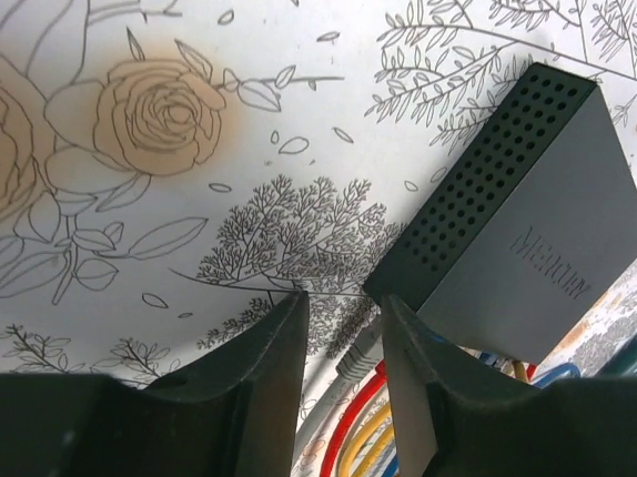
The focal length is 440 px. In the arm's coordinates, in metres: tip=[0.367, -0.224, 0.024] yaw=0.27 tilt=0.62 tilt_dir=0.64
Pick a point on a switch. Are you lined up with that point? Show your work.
Switch: at (523, 234)
Spot straight below the gripper: (329, 287)
Error right in the picture ≈ 0.065 m
Error up in the picture ≈ 0.014 m
Picture right, in the arm's axes = (cos(yaw), sin(yaw)) = (cos(0.27), sin(0.27)) = (0.964, 0.267)
Picture up, in the arm's axes = (-sin(yaw), cos(yaw)) = (-0.267, 0.964)
Move = error right × picture right + error up × picture up = 0.065 × (0.964, 0.267) + 0.014 × (-0.267, 0.964) = (0.059, 0.031) m
New position = tip + move = (0.367, -0.224) + (0.059, 0.031) = (0.426, -0.193) m
Length of the move = √(0.059² + 0.031²) = 0.067 m
Lined up (within 0.02 m)? 0.067 ≥ 0.02, so no
